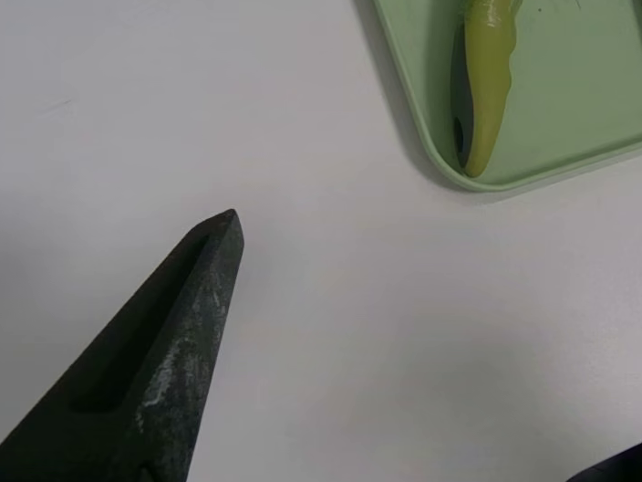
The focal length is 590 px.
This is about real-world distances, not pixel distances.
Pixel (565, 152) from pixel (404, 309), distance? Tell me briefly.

roughly 11.6cm

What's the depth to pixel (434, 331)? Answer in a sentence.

Its depth is about 27.4cm.

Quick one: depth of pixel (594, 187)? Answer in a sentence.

It's roughly 28.9cm from the lens.

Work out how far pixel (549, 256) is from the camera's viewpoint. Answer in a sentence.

The camera is 28.3cm from pixel (549, 256).

